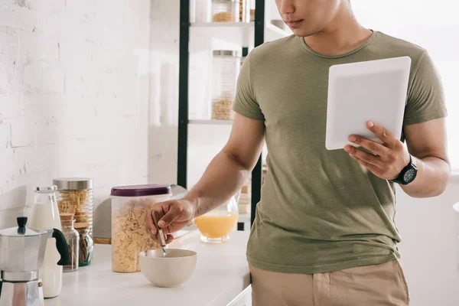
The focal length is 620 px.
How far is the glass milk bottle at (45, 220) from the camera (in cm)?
136.4
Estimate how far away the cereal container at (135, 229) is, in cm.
158.4
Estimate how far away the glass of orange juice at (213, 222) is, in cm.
198.2
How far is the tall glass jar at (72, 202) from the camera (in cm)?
168.8
